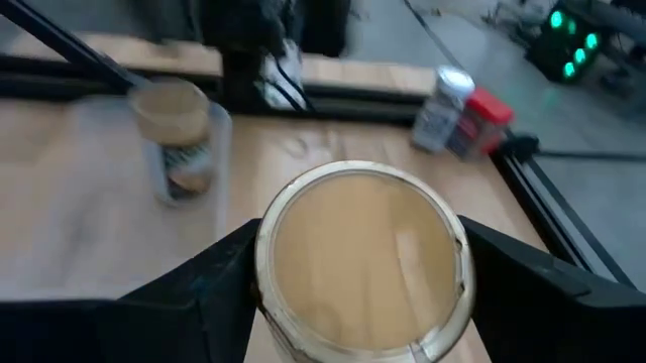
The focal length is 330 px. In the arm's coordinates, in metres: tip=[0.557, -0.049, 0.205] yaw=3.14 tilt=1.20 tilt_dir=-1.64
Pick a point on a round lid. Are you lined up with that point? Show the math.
Round lid: at (361, 251)
Going straight down, the gripper lands at: (354, 237)
Error right in the image ≈ -0.003 m
Error up in the image ≈ -0.015 m
Image right, in the arm's axes = (cos(yaw), sin(yaw)) = (cos(3.14), sin(3.14)) = (-1.000, 0.002)
Image up, in the arm's axes = (-sin(yaw), cos(yaw)) = (-0.002, -1.000)
Move = error right × image right + error up × image up = -0.003 × (-1.000, 0.002) + (-0.015) × (-0.002, -1.000) = (0.003, 0.015) m
Target = tip + move = (0.557, -0.049) + (0.003, 0.015) = (0.560, -0.034) m
Distance to move = √(0.003² + 0.015²) = 0.015 m
Lined up (within 0.02 m)? 0.015 < 0.02, so yes
